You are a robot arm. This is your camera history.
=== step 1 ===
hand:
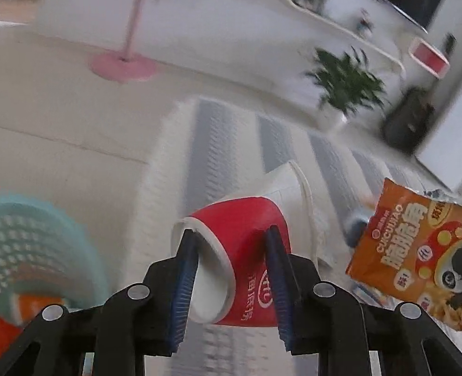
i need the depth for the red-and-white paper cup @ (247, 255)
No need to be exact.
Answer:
11 cm
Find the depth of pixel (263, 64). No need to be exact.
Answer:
163 cm
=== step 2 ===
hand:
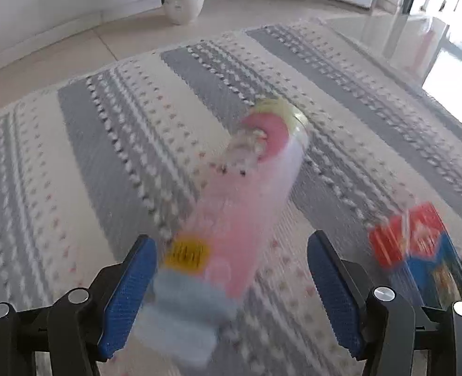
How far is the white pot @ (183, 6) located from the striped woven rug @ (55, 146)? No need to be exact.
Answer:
115 cm
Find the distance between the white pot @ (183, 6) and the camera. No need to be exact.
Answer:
108 cm
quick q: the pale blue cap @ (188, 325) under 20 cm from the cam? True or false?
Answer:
true
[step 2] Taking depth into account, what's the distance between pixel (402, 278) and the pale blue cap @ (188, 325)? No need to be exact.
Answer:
12 cm
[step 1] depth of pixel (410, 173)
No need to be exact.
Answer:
69 cm
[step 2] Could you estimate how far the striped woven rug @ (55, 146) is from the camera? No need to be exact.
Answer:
21 cm
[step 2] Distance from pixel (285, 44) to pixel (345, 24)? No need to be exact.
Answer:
18 cm
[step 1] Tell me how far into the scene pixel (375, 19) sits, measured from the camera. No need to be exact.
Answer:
142 cm
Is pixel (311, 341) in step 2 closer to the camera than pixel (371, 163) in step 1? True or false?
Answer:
true
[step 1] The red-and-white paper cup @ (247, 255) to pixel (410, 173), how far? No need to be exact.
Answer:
76 cm
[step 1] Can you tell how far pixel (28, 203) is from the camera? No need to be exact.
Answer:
32 cm
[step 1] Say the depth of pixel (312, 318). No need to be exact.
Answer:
7 cm
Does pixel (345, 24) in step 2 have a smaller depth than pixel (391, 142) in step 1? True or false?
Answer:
true
